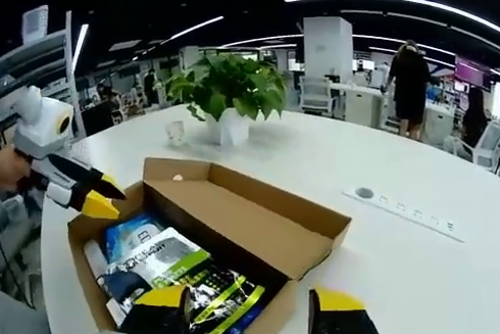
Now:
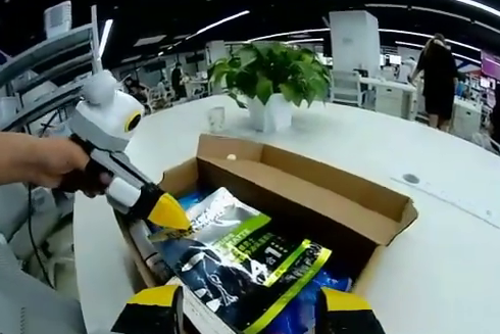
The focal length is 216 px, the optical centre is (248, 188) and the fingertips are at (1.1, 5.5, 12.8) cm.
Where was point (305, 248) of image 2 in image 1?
[238, 286]
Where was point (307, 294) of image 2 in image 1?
[234, 331]
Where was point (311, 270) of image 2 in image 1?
[241, 308]
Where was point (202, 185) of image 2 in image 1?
[149, 208]
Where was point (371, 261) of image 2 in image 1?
[277, 299]
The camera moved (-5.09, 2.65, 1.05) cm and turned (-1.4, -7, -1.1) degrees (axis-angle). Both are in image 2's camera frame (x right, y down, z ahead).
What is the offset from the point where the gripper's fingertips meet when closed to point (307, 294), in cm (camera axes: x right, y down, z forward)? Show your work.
Match in image 1: (234, 331)
Lens distortion: too large to triangulate
Estimated depth ~ 14.9 cm
Right of the camera ~ 4.6 cm
Down from the camera ~ 8.3 cm
From the fingertips = (right, down, depth) - fingertips = (4.6, 8.3, 14.9) - (1.1, 5.5, 12.8) = (3.5, 2.8, 2.1) cm
Would the fingertips close on that exact spot? no
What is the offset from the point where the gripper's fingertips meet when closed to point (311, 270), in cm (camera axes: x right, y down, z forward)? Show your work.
Match in image 1: (241, 308)
Lens distortion: too large to triangulate
Estimated depth ~ 16.4 cm
Right of the camera ~ 5.3 cm
Down from the camera ~ 6.8 cm
From the fingertips = (right, down, depth) - fingertips = (5.3, 6.8, 16.4) - (1.1, 5.5, 12.8) = (4.2, 1.3, 3.6) cm
Would the fingertips close on that exact spot? no
